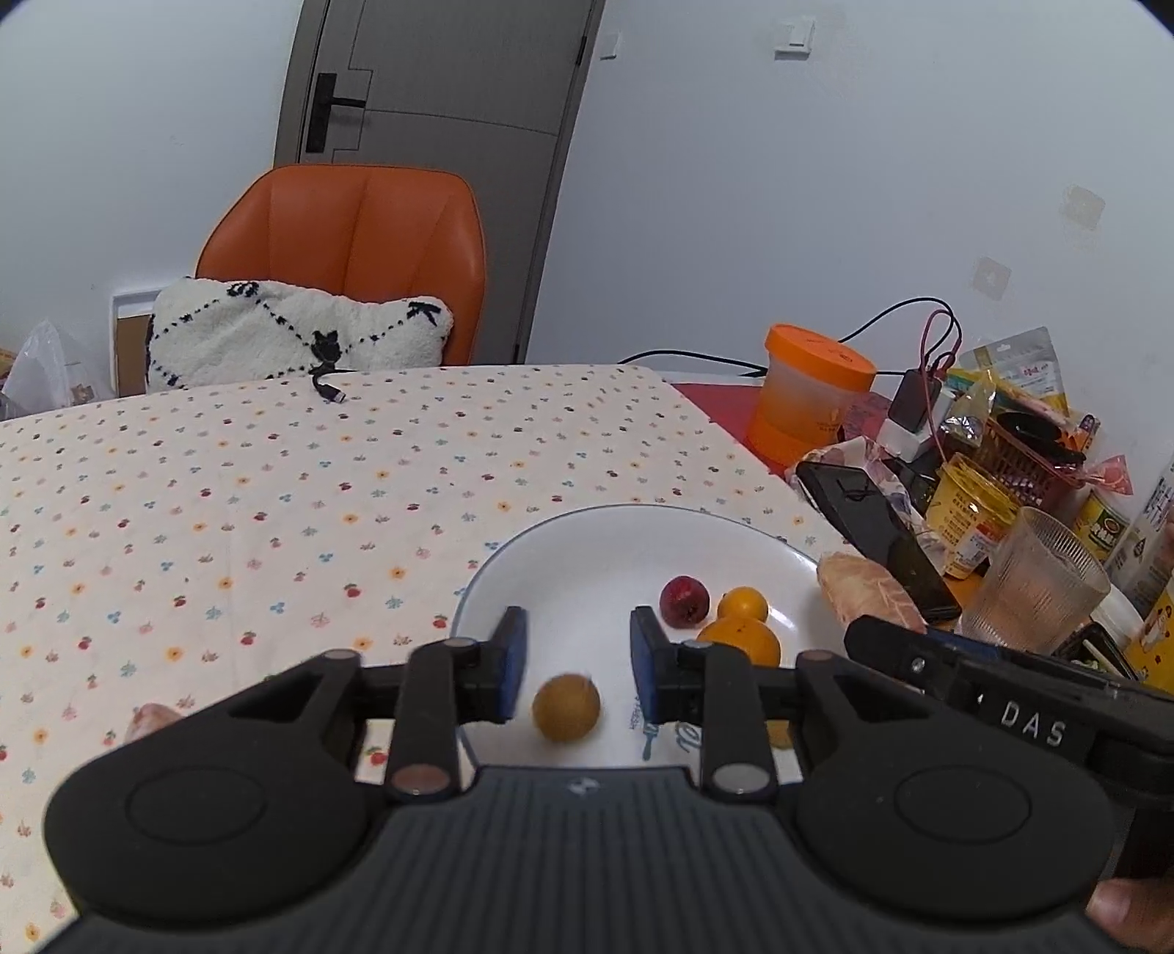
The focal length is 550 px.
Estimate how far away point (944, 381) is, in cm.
54.5
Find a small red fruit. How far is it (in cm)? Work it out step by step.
Location: (682, 597)
Edge pixels: (684, 575), (684, 627)
Span in the image = 627 - 575 = 52 px
Physical span ≈ 2.5 cm
Distance = focal length · physical span / span in the image = 550 · 2.5 / 52 = 26.4 cm
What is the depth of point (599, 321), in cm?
146.3
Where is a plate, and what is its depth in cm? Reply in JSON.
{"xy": [580, 568], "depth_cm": 25.3}
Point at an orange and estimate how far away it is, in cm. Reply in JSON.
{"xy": [743, 601], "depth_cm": 25.0}
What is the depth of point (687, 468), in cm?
40.6
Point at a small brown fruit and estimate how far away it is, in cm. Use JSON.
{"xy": [564, 710], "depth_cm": 18.9}
